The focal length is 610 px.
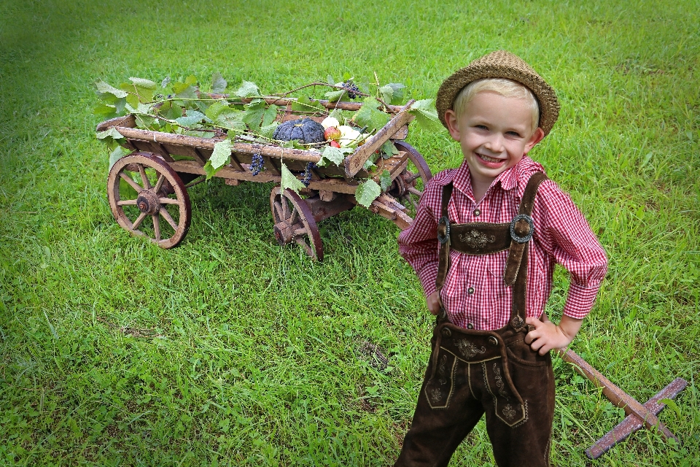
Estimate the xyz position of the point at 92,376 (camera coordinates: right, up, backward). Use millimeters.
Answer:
(-1706, -948, -4023)

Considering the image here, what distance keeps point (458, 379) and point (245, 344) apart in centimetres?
223

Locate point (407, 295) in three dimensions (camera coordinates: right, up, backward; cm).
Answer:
(42, -45, -440)

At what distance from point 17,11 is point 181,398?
10835mm

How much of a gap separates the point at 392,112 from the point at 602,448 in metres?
3.10

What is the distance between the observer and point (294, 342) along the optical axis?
13.6 ft

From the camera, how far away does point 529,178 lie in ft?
6.88

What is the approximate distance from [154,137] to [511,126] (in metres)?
3.54

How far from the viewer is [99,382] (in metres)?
3.99

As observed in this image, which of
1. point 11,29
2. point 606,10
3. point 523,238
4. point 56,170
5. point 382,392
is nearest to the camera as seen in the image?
point 523,238

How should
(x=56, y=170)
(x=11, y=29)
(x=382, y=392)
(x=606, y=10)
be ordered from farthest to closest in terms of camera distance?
1. (x=11, y=29)
2. (x=606, y=10)
3. (x=56, y=170)
4. (x=382, y=392)

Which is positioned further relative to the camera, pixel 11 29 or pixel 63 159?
pixel 11 29

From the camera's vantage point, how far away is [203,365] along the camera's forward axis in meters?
4.11

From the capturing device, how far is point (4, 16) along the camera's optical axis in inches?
458

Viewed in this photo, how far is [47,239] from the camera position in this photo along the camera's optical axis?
211 inches

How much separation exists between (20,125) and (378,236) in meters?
5.29

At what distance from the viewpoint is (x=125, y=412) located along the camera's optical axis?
151 inches

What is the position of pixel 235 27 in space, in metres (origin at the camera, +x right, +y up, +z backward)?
(-1.99, 3.57, -10.52)

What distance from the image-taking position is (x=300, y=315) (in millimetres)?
4320

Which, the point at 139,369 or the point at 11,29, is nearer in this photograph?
the point at 139,369

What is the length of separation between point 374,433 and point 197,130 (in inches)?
120

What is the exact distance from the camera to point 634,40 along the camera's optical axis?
781 cm

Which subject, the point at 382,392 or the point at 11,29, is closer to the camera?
the point at 382,392
